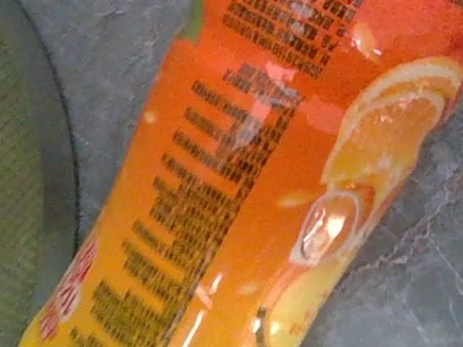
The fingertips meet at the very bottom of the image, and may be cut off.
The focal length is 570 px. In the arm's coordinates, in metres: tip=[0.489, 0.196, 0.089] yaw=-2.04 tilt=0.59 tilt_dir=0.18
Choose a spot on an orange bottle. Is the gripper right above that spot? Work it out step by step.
Orange bottle: at (333, 35)
Where the gripper would land: (311, 305)
Gap right in the picture ≈ 0.009 m
Gap up in the picture ≈ 0.051 m
Picture right, in the arm's axes = (cos(yaw), sin(yaw)) = (cos(-2.04), sin(-2.04)) = (-0.452, -0.892)
Picture up, in the arm's axes = (-sin(yaw), cos(yaw)) = (0.892, -0.452)
Move = gap right × picture right + gap up × picture up = 0.009 × (-0.452, -0.892) + 0.051 × (0.892, -0.452) = (0.041, -0.031) m
Target = tip + move = (0.489, 0.196) + (0.041, -0.031) = (0.530, 0.165) m
Length of the move = √(0.041² + (-0.031)²) = 0.051 m
Lined up (within 0.02 m)? 0.051 ≥ 0.02, so no
